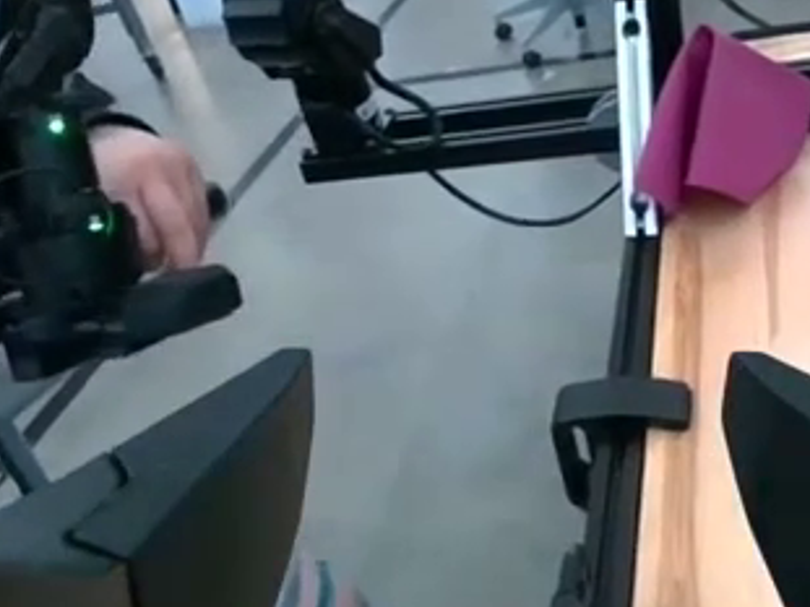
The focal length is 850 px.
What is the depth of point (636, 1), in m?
0.529
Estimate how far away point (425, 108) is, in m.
0.675
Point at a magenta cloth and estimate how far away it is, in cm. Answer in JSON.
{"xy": [727, 121], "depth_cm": 49.0}
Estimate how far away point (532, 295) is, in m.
1.895
